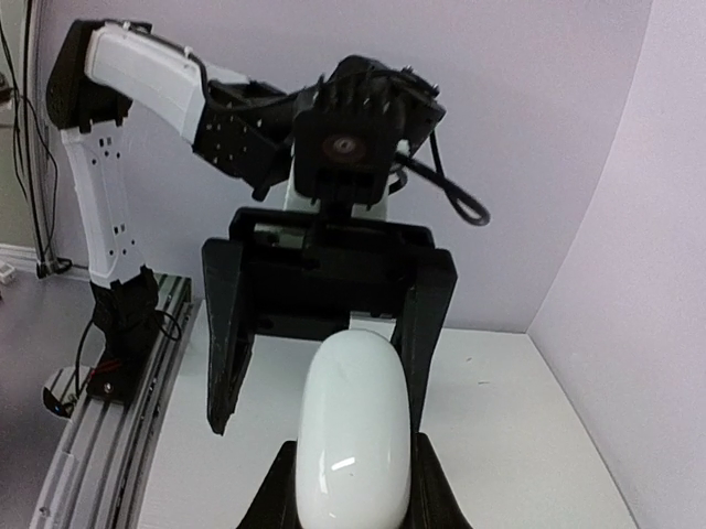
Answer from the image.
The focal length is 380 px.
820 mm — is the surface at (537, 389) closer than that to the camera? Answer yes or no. Yes
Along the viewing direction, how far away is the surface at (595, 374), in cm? The camera is 59.5 cm from the surface at (595, 374).
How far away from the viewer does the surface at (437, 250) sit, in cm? It's roughly 17.6 cm from the lens.
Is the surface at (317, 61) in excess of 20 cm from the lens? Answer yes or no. Yes
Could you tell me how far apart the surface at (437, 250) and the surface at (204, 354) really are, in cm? The distance is about 49.0 cm.
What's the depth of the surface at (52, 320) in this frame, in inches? Estimated at 19.9 in.
